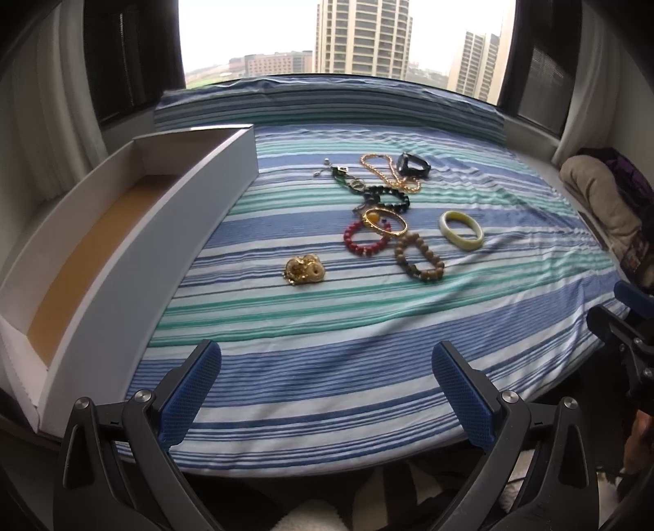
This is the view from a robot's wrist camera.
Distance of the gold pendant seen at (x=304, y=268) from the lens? 28.5 cm
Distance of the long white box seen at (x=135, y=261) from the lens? 19.2 cm
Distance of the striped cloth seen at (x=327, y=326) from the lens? 25.1 cm
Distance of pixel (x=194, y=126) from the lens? 57.4 cm
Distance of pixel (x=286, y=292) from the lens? 27.6 cm
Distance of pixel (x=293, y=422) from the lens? 18.8 cm
